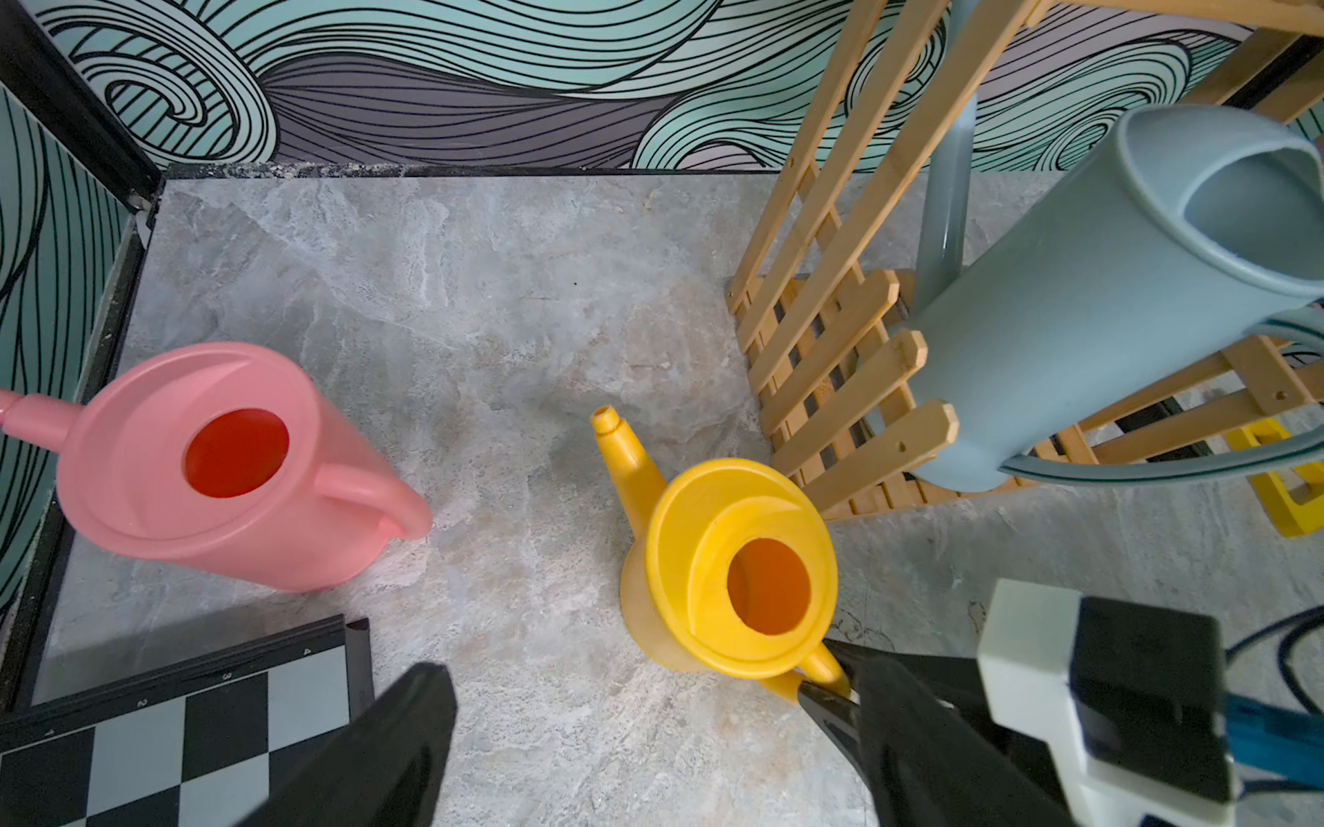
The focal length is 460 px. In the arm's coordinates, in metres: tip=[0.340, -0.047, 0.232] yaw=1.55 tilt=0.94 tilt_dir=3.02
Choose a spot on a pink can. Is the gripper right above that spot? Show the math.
Pink can: at (214, 466)
Where the gripper would land: (605, 674)
Error right in the picture: about -0.187 m
Error up in the picture: about 0.081 m
Picture right, in the arm's axes = (cos(yaw), sin(yaw)) = (cos(1.55), sin(1.55)) = (0.021, 1.000)
Picture up, in the arm's axes = (-sin(yaw), cos(yaw)) = (-1.000, 0.021)
Move = error right * picture right + error up * picture up = -0.187 * (0.021, 1.000) + 0.081 * (-1.000, 0.021) = (-0.085, -0.185) m
Goal = tip + move = (0.340, -0.047) + (-0.085, -0.185) = (0.255, -0.232) m
Distance to move = sqrt((-0.085)^2 + (-0.185)^2) = 0.204 m
Lined up (within 0.02 m)? 0.204 >= 0.02, so no
